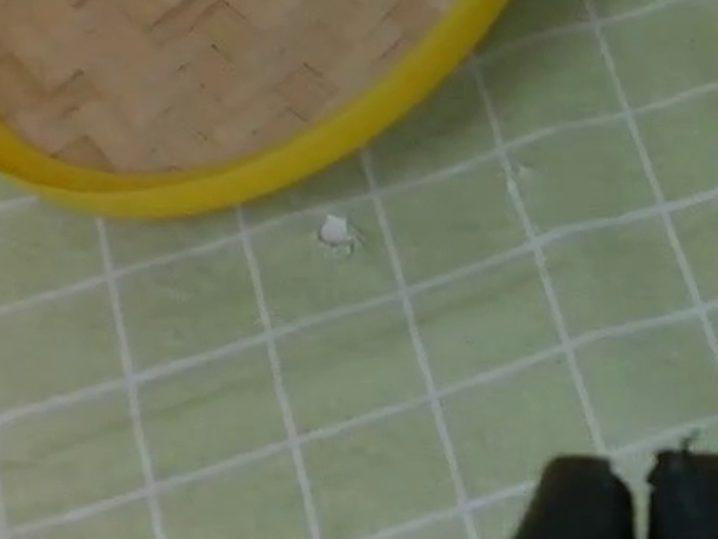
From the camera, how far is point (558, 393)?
0.513m

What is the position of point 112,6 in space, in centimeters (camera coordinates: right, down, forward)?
(-9.0, -9.7, 59.5)

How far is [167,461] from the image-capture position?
1.750 ft

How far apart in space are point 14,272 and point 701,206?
0.239m

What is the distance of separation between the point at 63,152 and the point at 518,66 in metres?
0.160

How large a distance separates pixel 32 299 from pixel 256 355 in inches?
3.27

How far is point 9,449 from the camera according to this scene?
1.793 feet

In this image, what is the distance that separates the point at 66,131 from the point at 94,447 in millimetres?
110

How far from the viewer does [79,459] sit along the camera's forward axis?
0.540 metres

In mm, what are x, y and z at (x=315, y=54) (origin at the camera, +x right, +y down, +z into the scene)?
(-15, -73, 535)

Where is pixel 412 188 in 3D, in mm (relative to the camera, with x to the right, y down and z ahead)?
(19, -28, 554)

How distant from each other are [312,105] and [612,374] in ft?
0.433

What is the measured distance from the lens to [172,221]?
0.568 m

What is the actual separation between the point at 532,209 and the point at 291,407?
0.105 meters

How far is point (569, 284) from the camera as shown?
526 mm

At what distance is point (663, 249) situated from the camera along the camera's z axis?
0.526m

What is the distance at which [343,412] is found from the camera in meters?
0.527

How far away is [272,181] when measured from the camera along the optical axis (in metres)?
0.500
